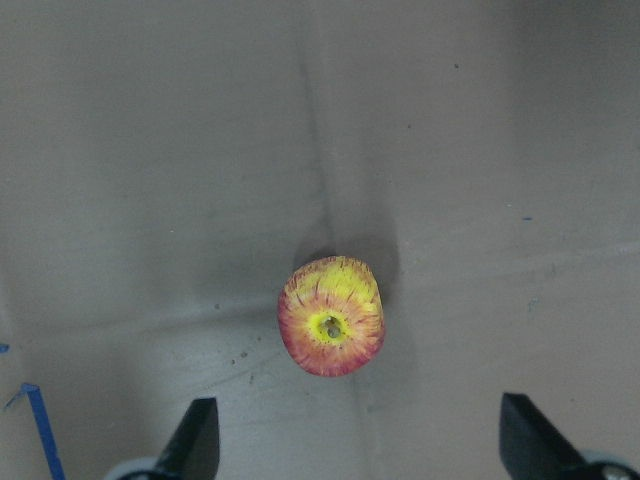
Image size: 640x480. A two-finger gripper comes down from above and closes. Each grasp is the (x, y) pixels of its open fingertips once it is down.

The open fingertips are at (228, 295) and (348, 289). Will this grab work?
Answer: No

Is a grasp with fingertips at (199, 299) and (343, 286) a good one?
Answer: No

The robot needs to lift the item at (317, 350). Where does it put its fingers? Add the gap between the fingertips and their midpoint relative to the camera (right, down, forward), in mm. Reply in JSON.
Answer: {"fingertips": [[263, 315], [396, 304]], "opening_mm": 82, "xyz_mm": [5, 42, 286]}

